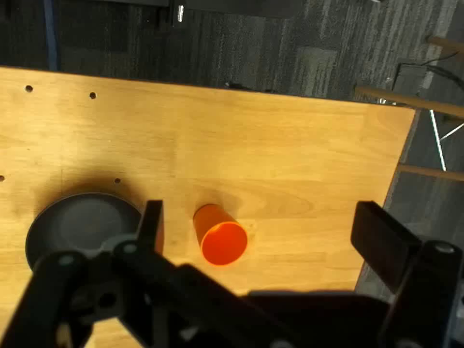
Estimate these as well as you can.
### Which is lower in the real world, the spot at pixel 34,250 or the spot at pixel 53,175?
spot at pixel 53,175

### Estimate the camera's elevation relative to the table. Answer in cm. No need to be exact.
51

